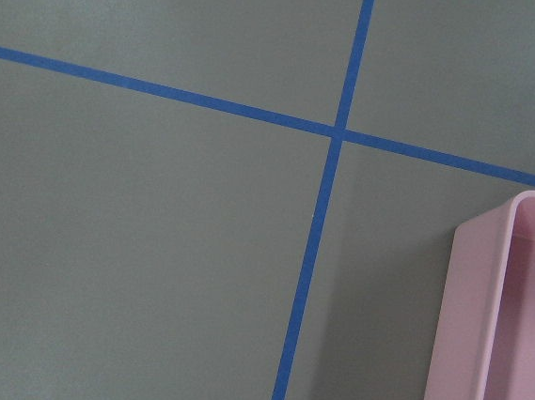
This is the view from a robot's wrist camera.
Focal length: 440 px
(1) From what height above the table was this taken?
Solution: 36.6cm
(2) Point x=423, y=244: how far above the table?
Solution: 0.0cm
